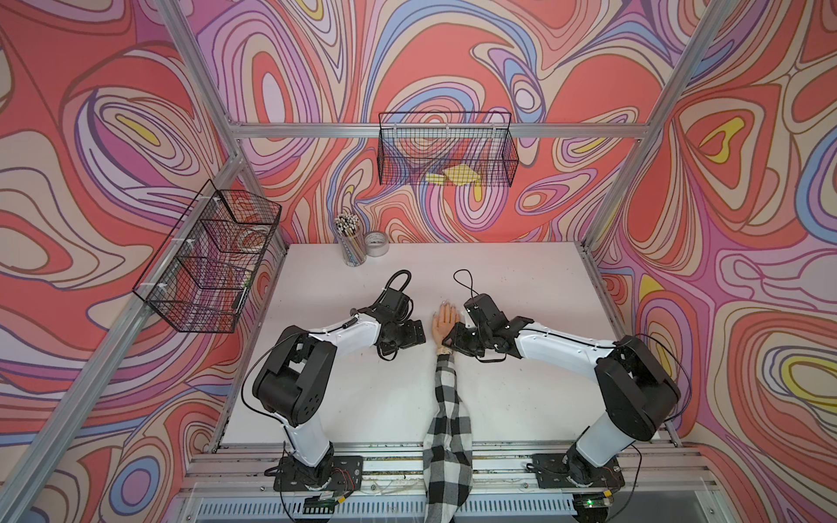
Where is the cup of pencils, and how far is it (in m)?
(352, 243), 1.085 m
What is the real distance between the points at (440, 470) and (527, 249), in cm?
84.9
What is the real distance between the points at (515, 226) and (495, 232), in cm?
7.4
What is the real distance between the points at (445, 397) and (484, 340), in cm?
21.5
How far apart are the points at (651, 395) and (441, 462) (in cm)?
44.8
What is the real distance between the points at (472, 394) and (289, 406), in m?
0.543
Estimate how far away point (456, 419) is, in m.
0.803
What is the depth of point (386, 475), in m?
0.756
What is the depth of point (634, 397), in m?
0.455
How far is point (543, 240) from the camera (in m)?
1.276
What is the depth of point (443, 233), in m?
1.238
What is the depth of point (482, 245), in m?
1.247
